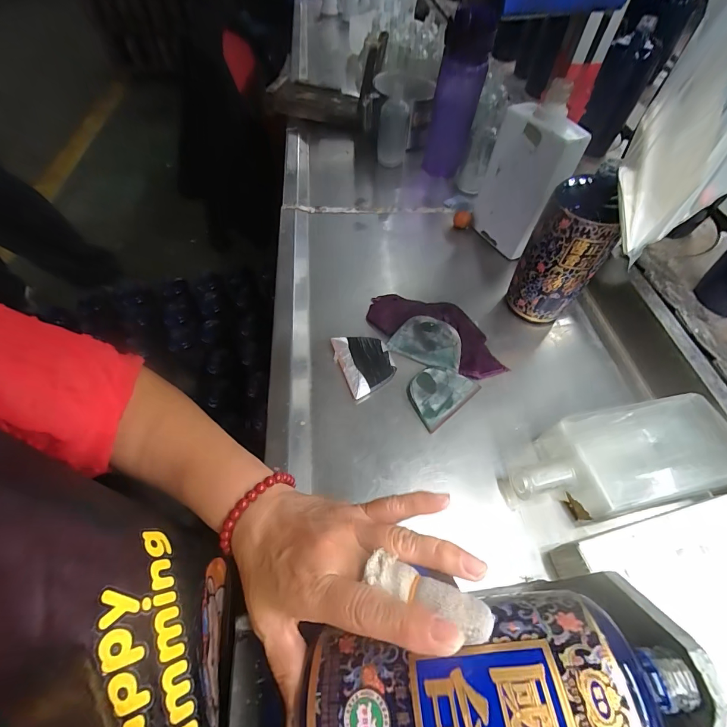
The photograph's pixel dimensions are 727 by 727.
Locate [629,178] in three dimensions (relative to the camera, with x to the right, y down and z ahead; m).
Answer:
(0.235, -0.163, 0.323)

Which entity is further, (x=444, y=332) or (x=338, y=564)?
(x=444, y=332)

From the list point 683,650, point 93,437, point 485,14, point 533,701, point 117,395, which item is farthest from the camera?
point 485,14

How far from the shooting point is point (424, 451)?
370mm

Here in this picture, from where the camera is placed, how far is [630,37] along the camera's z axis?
2.004 ft

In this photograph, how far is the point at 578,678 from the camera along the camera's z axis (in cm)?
16.4

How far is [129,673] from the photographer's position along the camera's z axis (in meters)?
0.184

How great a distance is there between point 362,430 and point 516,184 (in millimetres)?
402

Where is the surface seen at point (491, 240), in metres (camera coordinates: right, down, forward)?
(0.200, -0.193, 0.573)

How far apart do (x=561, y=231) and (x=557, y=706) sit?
38.7 centimetres

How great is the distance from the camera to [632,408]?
36.7cm

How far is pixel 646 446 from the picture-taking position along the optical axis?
33.9cm

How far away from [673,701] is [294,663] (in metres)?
0.191

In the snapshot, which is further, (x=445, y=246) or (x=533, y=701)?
(x=445, y=246)

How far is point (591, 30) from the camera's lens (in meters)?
0.422

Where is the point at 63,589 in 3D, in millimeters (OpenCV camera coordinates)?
(-143, 108, 174)

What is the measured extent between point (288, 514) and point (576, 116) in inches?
23.75

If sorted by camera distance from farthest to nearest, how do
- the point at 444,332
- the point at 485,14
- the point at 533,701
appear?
the point at 485,14
the point at 444,332
the point at 533,701

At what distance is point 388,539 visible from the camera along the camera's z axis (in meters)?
0.213

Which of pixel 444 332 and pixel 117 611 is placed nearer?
pixel 117 611

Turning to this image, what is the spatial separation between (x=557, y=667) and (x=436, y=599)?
0.192 ft

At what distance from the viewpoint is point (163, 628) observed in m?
0.209

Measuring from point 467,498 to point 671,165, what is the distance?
1.112 feet
